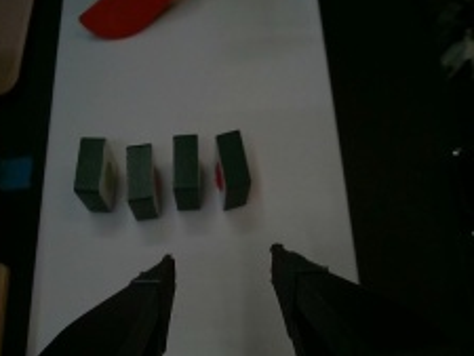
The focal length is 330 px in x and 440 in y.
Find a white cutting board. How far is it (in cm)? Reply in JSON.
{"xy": [247, 53], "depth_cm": 32.2}
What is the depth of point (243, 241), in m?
0.278
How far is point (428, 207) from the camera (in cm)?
28.8
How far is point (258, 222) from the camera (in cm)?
28.3
